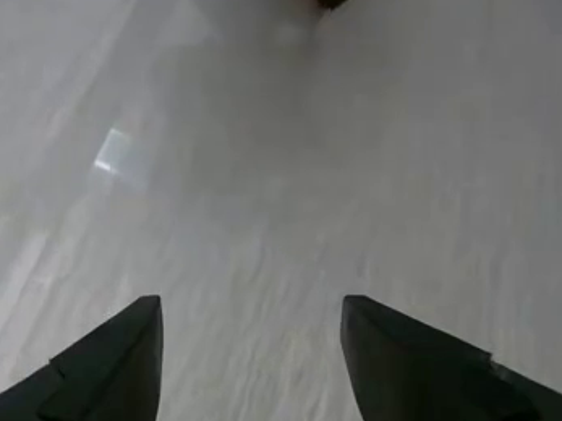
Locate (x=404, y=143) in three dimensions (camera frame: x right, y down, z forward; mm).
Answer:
(78, -43, 356)

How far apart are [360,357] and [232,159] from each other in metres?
0.207

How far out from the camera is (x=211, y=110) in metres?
0.302

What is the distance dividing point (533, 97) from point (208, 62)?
263 mm

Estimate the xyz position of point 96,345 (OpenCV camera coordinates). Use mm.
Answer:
(-28, 21, 77)

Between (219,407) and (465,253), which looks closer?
(219,407)

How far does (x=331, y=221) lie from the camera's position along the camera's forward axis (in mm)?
304

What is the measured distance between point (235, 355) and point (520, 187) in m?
0.243

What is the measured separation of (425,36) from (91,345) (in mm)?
394

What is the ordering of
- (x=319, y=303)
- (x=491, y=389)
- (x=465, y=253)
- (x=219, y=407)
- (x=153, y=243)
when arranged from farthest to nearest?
(x=465, y=253) → (x=319, y=303) → (x=153, y=243) → (x=219, y=407) → (x=491, y=389)

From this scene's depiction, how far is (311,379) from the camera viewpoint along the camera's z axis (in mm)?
257

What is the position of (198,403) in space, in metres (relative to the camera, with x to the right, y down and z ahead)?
(-0.037, 0.087, 0.229)

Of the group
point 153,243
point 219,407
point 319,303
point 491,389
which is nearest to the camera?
point 491,389

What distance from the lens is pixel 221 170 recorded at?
28.7cm

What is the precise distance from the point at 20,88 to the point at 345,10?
23.6cm

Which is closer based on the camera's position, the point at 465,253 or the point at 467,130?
the point at 465,253

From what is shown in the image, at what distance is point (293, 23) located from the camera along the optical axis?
0.363m

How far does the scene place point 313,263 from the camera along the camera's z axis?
28.7cm

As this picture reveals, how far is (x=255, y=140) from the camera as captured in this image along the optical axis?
1.005 ft

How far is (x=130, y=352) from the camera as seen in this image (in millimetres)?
75

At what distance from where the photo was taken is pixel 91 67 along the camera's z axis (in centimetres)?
28.0

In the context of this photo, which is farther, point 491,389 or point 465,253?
point 465,253

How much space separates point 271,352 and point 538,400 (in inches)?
7.69
